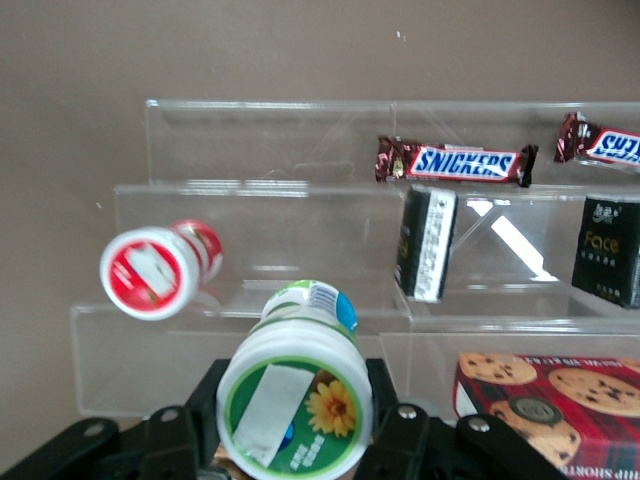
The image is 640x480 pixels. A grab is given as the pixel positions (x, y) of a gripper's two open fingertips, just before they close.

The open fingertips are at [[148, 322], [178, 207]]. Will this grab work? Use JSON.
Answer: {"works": true}

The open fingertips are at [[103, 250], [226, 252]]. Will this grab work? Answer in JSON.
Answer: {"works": true}

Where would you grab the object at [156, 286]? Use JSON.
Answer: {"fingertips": [[135, 214], [193, 318]]}

